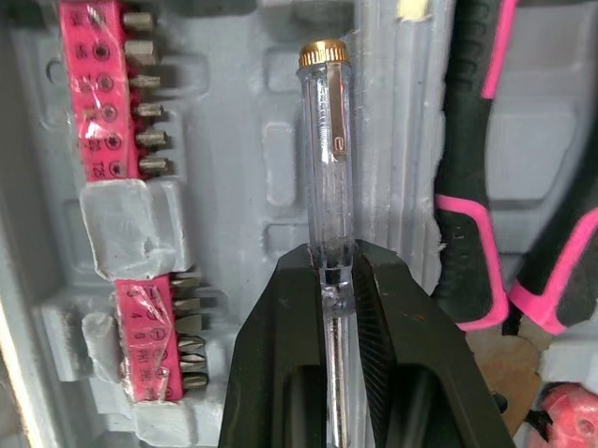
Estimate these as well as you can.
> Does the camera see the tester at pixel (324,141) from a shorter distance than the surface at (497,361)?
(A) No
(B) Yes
(B) Yes
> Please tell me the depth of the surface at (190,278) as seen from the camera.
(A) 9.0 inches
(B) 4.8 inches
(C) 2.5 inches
(B) 4.8 inches
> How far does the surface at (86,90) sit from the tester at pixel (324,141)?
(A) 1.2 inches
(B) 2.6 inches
(B) 2.6 inches
